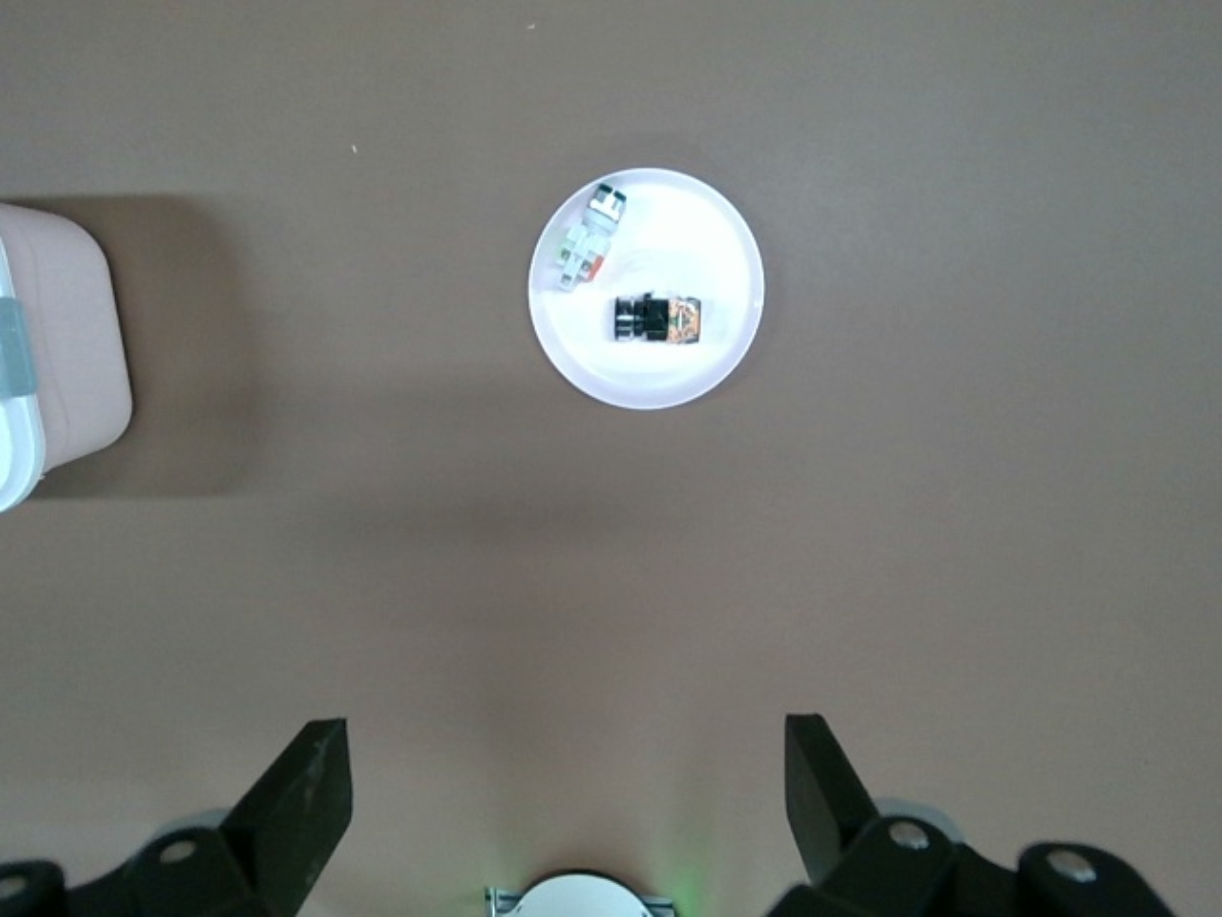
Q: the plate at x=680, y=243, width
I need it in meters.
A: 0.183 meters
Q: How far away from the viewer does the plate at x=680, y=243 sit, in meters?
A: 0.576 meters
